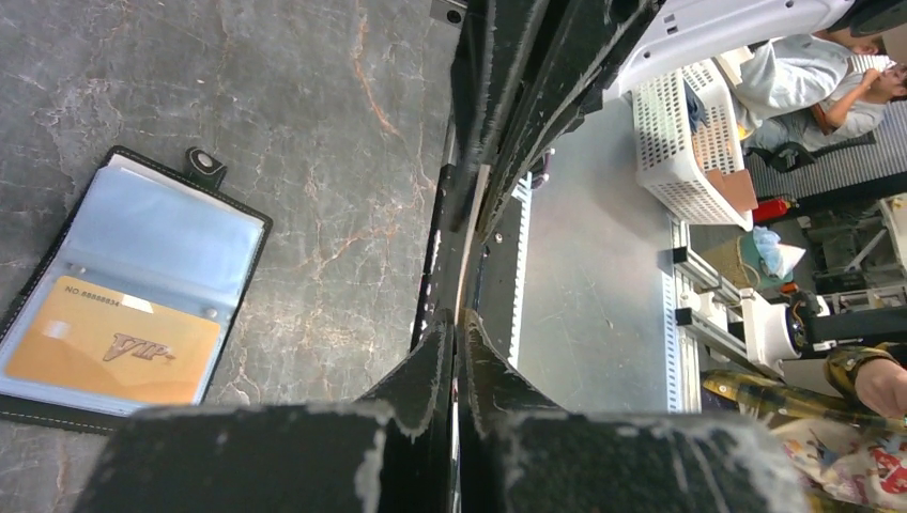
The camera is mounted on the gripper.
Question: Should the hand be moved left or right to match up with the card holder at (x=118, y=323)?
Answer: Left

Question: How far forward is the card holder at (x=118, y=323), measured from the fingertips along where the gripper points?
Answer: 6 centimeters

